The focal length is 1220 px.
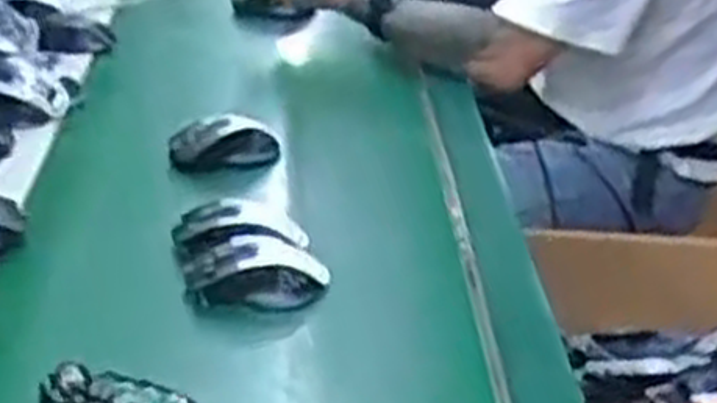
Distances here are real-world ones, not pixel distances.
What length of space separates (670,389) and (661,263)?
157mm

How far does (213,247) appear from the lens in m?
1.010

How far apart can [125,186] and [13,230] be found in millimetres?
161

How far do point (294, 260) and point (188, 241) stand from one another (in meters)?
0.103

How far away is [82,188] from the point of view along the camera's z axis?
3.843 ft

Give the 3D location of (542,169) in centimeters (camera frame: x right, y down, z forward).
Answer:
(22.3, -4.0, 153.1)

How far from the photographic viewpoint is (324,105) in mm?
1397

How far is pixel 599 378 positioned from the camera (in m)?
1.306

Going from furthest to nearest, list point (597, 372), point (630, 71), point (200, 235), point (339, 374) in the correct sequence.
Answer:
1. point (630, 71)
2. point (597, 372)
3. point (200, 235)
4. point (339, 374)

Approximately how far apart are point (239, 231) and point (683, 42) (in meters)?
0.709

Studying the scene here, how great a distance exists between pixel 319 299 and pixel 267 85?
0.546 metres

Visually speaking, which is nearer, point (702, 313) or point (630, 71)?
point (702, 313)

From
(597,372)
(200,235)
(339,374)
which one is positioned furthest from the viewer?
(597,372)

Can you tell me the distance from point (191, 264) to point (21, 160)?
29.5 centimetres

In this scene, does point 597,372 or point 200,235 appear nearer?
point 200,235

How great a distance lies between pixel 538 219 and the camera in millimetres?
1515

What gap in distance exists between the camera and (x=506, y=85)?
142.1cm

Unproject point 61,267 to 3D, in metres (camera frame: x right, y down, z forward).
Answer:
(-0.254, 0.057, 1.030)

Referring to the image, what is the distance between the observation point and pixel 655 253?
135.6cm

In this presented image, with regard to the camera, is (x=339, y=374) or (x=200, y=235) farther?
(x=200, y=235)

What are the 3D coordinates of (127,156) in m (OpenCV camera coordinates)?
(-0.238, -0.046, 1.245)

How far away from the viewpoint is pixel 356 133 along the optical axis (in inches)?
51.59

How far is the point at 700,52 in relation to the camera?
1518 mm
